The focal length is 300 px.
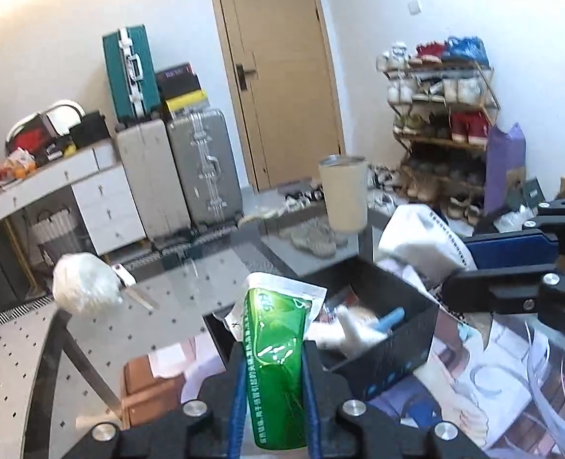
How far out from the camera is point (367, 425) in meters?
0.064

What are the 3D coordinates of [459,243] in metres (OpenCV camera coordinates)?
(0.080, 0.004, 0.120)

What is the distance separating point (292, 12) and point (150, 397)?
2683 millimetres

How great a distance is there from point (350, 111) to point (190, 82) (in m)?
1.414

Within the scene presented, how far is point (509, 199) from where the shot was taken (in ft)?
3.694

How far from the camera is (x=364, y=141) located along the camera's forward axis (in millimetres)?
2456

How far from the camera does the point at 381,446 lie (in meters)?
0.056

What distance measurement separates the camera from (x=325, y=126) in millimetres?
2513

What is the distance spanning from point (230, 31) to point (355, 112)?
1226 millimetres

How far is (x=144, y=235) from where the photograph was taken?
1716 millimetres

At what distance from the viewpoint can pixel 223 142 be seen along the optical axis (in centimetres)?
172.5

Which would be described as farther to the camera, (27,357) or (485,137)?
(485,137)

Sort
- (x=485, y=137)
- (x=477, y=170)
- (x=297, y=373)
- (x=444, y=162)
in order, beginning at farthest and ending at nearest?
(x=444, y=162), (x=477, y=170), (x=485, y=137), (x=297, y=373)

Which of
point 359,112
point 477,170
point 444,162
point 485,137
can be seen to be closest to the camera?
point 485,137

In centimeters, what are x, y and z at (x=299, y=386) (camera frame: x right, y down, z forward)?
(0.6, 5.6, 9.7)

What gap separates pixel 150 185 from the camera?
1.635 metres

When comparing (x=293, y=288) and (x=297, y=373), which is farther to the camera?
(x=293, y=288)

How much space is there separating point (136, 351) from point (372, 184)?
6.439 ft

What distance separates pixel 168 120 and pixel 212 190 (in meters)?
0.514

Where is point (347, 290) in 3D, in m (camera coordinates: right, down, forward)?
(0.073, 0.067, 0.330)

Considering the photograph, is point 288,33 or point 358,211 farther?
point 288,33

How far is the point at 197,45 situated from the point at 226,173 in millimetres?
1065

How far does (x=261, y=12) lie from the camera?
6.379ft
